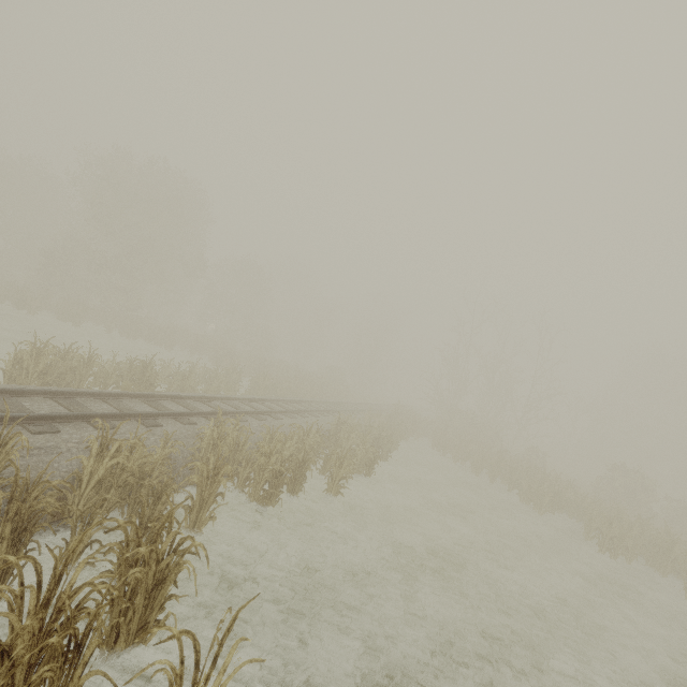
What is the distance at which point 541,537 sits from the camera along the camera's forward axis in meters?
14.2

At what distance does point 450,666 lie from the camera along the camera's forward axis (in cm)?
588

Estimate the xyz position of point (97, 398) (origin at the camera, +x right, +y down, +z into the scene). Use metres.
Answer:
(-6.73, 1.51, 9.38)

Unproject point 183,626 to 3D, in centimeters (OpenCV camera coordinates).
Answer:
(-229, 404, 491)

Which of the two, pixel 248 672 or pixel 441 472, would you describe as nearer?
pixel 248 672

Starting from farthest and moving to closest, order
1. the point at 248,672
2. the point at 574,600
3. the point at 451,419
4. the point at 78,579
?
the point at 451,419, the point at 574,600, the point at 78,579, the point at 248,672

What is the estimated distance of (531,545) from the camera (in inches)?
510

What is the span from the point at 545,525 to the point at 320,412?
12.1m

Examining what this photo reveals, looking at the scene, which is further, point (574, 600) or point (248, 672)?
point (574, 600)

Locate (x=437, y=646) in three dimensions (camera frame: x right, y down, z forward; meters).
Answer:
(1.70, 5.50, 6.23)

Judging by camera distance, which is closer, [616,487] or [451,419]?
[616,487]

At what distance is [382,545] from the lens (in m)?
9.23

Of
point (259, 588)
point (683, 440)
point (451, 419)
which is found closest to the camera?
point (259, 588)

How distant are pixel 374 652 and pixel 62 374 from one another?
38.8ft

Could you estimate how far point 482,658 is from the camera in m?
6.32

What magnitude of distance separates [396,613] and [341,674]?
2.09 metres

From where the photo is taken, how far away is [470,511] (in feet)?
47.7

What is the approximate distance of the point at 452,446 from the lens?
77.0 feet

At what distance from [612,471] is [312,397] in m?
22.6

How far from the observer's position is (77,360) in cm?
1151

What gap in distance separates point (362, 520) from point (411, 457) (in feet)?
36.1

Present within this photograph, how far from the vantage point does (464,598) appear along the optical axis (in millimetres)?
8055
